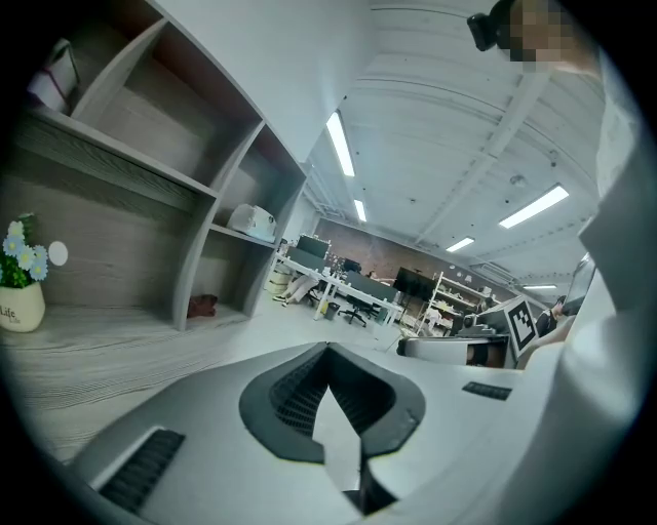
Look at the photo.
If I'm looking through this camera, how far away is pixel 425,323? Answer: 13.0 feet
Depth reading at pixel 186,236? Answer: 1.0 feet
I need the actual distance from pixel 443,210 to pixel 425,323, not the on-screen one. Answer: 10.6 feet
